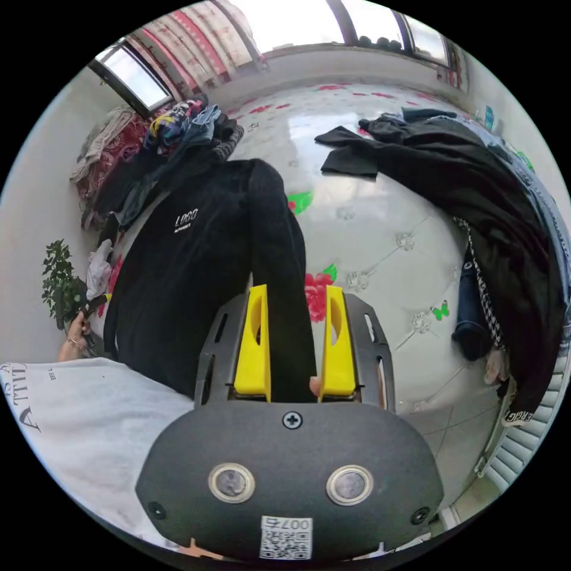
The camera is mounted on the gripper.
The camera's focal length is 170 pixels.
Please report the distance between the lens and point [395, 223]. About 28.9cm.
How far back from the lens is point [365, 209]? The camera is 31.5cm from point [365, 209].
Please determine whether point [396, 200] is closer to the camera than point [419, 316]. no
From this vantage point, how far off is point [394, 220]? 29.1cm or so.
